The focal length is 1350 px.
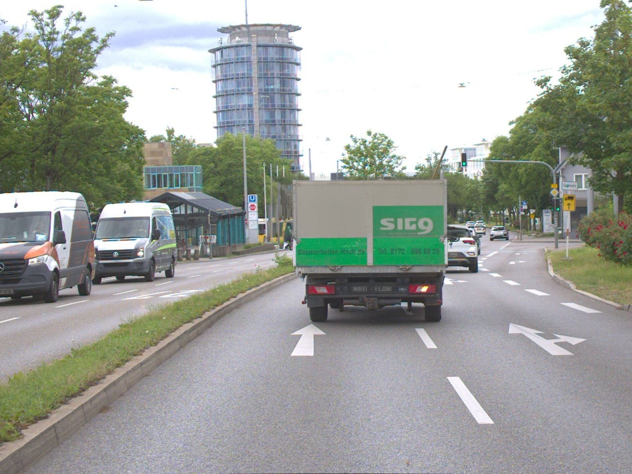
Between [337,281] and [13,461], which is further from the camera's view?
[337,281]

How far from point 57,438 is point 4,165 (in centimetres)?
7341

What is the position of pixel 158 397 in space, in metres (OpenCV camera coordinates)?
(-1.36, 1.38, 11.70)

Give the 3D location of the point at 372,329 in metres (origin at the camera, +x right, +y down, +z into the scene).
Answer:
(0.81, 1.31, 19.26)

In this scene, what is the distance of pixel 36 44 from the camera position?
254 ft

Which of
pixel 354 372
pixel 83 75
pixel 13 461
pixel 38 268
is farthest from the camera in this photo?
pixel 83 75

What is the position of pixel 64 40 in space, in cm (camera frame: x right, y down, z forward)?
(-1373, -1065, 7409)

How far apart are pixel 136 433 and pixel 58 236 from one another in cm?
2180

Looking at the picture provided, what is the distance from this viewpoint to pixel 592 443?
9306mm

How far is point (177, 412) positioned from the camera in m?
10.8

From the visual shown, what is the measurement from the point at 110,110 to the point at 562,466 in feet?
226

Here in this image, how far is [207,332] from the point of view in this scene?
59.5 ft

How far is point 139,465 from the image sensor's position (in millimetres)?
8520

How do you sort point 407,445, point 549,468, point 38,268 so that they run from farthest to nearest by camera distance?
point 38,268, point 407,445, point 549,468

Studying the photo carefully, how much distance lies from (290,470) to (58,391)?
9.39 feet

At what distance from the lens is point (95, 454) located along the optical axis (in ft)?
29.2

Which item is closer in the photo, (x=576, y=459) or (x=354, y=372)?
(x=576, y=459)

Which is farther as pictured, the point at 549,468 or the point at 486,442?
the point at 486,442

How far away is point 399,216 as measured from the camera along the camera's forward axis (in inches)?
731

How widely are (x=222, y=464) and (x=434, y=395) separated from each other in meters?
3.69

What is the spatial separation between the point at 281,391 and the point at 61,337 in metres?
7.56

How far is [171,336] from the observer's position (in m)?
15.7

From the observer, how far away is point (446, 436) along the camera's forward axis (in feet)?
31.3
